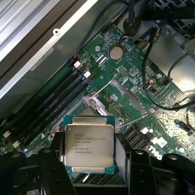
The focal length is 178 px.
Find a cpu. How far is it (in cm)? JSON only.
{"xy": [88, 144], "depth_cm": 13.5}
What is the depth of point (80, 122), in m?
0.144
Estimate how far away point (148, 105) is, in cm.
26.7
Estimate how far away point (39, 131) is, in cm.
27.6
